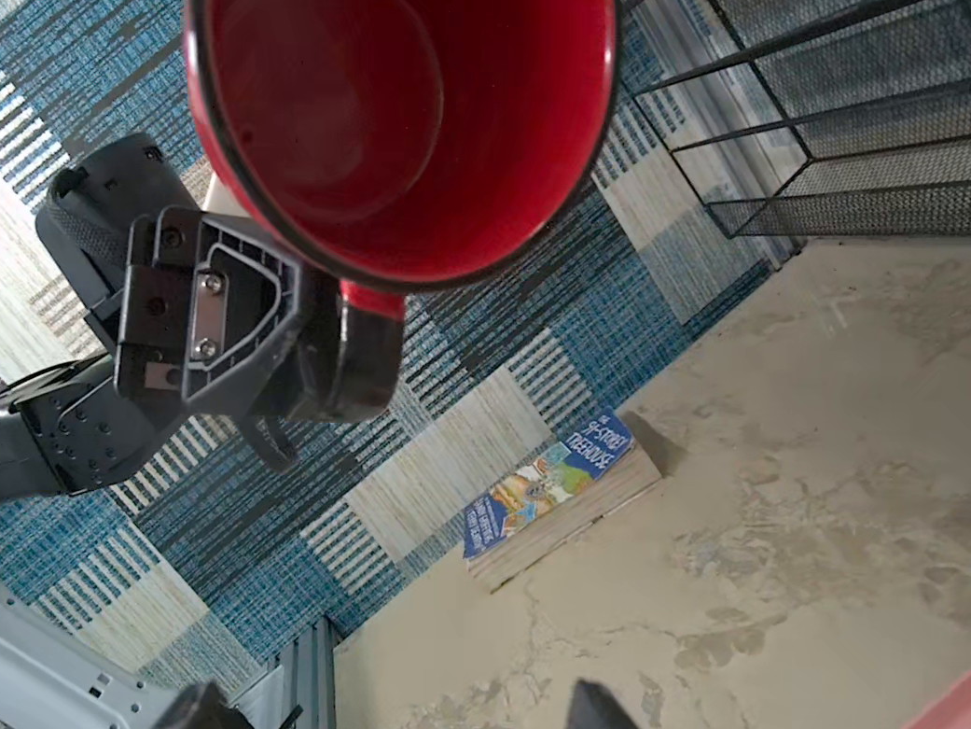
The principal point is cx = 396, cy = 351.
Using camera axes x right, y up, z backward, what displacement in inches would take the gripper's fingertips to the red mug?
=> (0.5, 5.1, -3.4)
